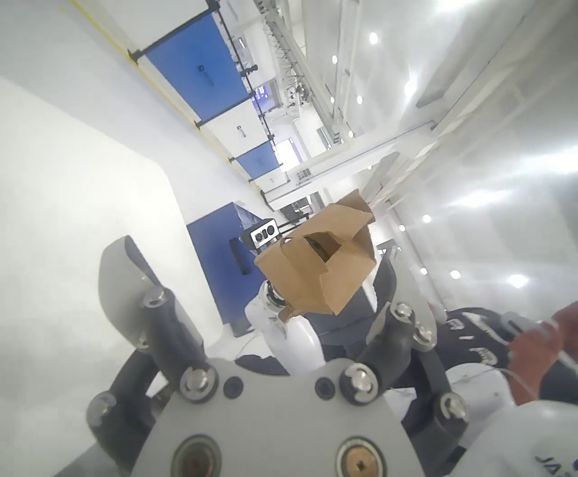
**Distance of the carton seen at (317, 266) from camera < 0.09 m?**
No.

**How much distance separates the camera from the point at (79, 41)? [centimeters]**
161.5 cm.

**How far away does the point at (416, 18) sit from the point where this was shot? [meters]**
3.679 m.

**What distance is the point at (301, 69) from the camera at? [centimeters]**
581.6 cm.

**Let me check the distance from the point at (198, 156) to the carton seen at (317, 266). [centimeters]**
359.5 cm.

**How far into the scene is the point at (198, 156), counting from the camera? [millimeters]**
3296 mm.

